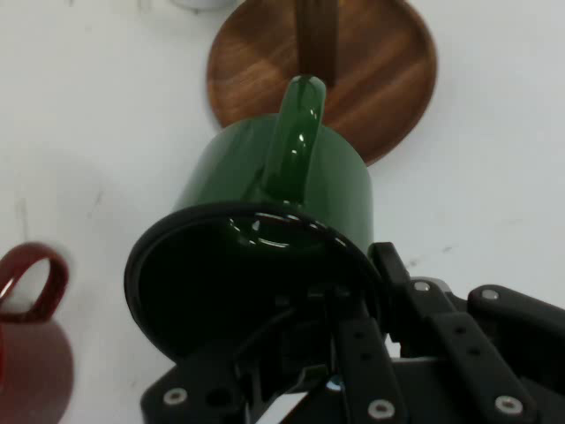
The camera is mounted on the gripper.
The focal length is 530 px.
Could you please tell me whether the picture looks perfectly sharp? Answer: No, it looks somewhat soft and slightly blurry.
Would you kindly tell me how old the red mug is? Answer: I'm sorry, but the mug's age can't be told from the photo.
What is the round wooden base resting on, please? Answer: A white surface
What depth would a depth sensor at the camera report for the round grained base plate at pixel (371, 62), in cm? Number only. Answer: 34.0
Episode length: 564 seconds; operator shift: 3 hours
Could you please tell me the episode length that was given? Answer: The episode length given is 564 seconds.
